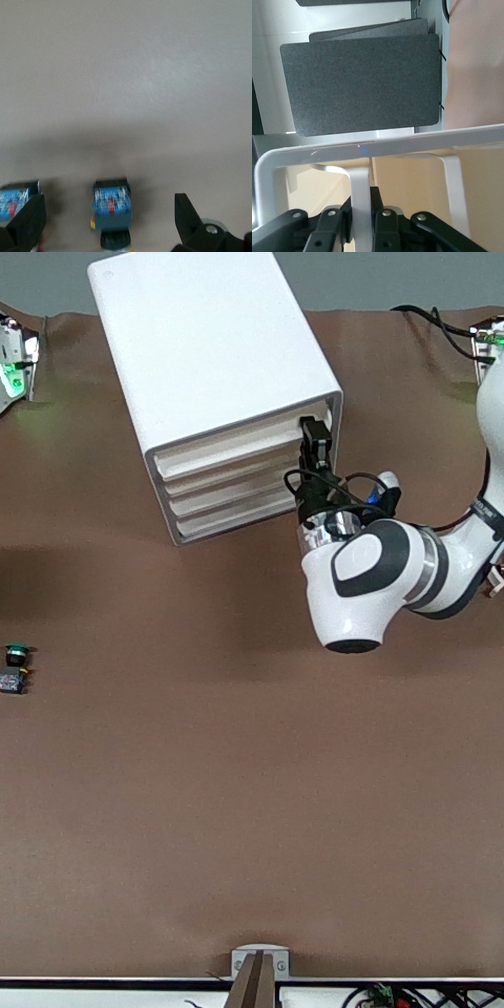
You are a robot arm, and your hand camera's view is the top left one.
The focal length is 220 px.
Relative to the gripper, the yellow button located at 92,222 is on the left.
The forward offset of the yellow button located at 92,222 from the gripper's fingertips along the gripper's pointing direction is 4 centimeters.
